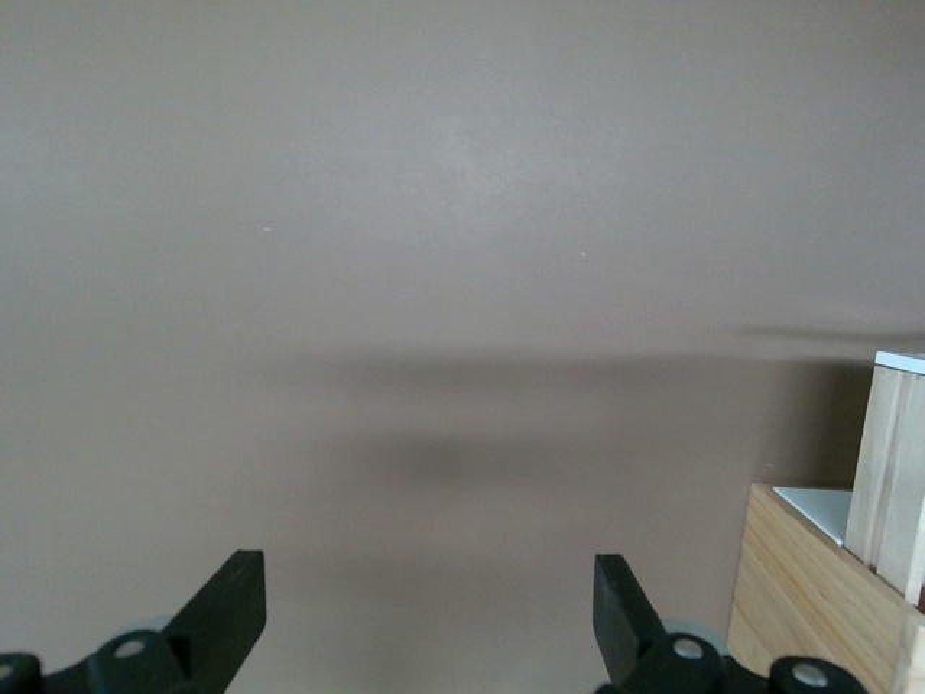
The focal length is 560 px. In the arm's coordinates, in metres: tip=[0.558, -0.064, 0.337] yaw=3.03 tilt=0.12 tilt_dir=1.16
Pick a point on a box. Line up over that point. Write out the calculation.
Box: at (808, 593)
Where the gripper would land: (469, 344)
Gap right in the image: about 0.264 m
Gap up in the image: about -0.181 m
Image right, in the arm's axes = (cos(yaw), sin(yaw)) = (cos(3.03), sin(3.03)) = (-0.994, 0.111)
Image up, in the arm's axes = (-sin(yaw), cos(yaw)) = (-0.111, -0.994)
Move = gap right * image right + gap up * image up = 0.264 * (-0.994, 0.111) + (-0.181) * (-0.111, -0.994) = (-0.242, 0.209) m
Target = tip + move = (0.558, -0.064) + (-0.242, 0.209) = (0.316, 0.145) m
Length of the move = sqrt((-0.242)^2 + 0.209^2) = 0.320 m
Lined up before the move (within 0.02 m)? 0.320 >= 0.02, so no
